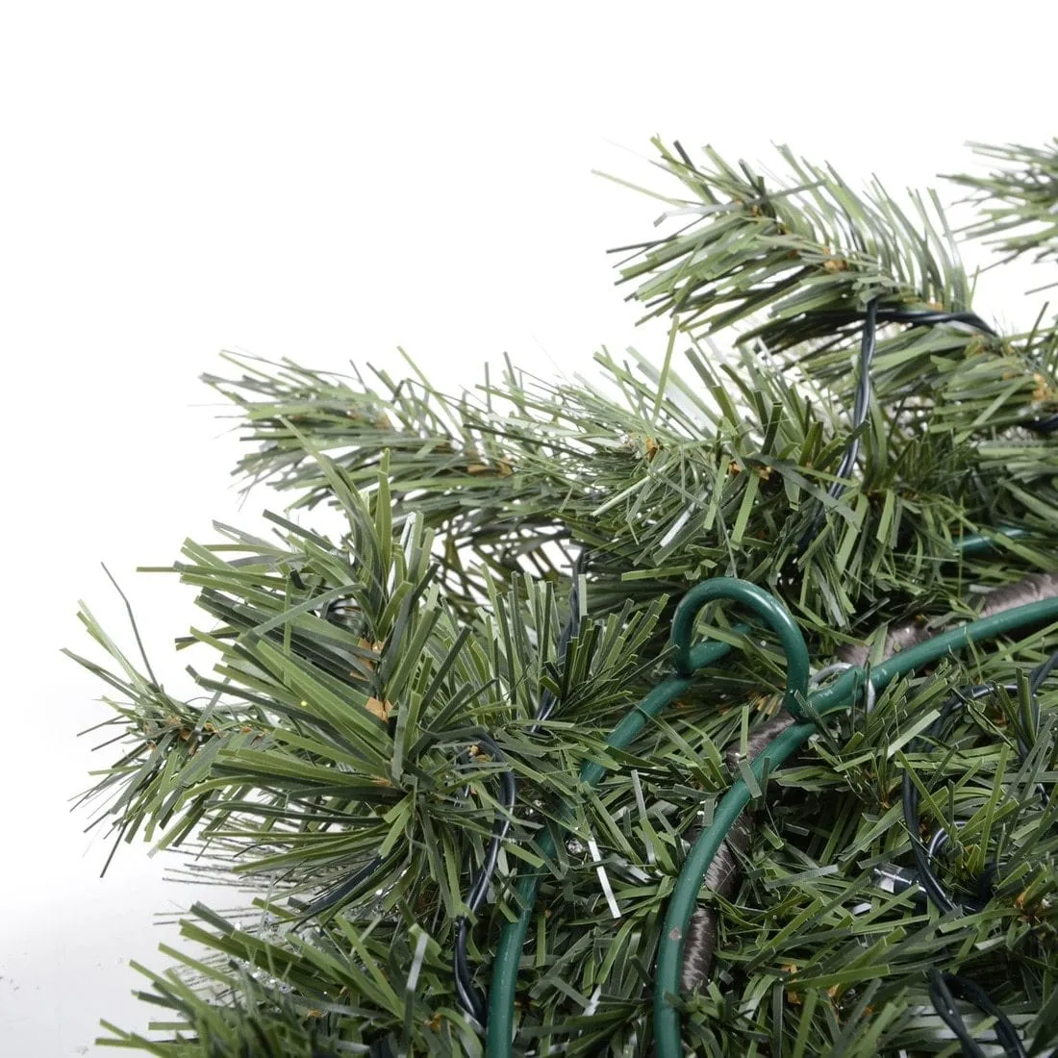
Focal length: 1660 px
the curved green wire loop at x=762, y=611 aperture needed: 0.040 m.
